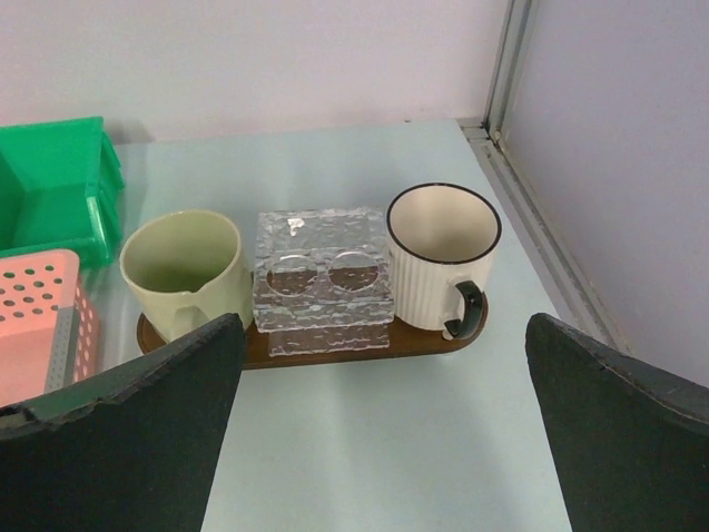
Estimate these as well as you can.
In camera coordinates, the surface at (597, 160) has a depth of 19.3 in.
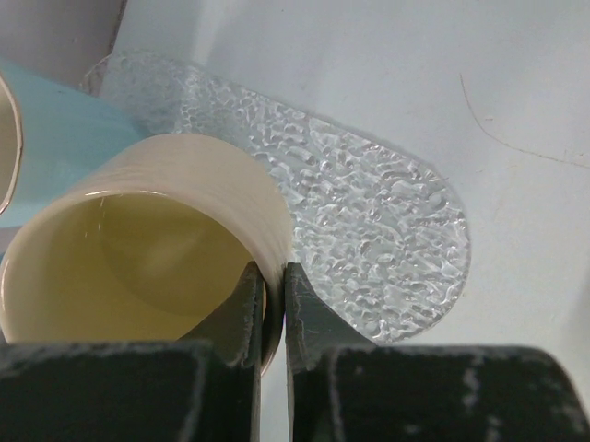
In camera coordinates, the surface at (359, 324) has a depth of 9.6 in.
